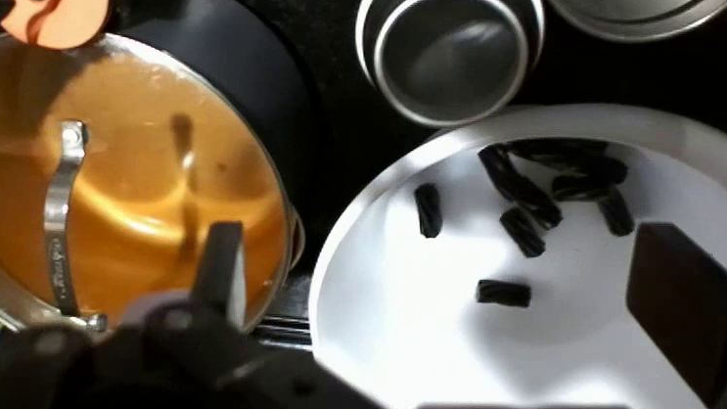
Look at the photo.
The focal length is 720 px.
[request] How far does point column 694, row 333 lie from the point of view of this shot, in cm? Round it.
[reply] 14
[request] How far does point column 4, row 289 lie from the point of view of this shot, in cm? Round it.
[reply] 45
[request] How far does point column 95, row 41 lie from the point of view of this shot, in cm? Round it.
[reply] 34
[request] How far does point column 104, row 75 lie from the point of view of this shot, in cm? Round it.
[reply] 48
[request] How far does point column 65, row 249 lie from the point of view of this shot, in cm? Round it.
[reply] 35
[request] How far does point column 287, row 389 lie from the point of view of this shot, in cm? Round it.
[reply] 9
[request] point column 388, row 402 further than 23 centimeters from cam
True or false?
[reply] True
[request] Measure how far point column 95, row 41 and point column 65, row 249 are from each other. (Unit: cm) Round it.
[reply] 11
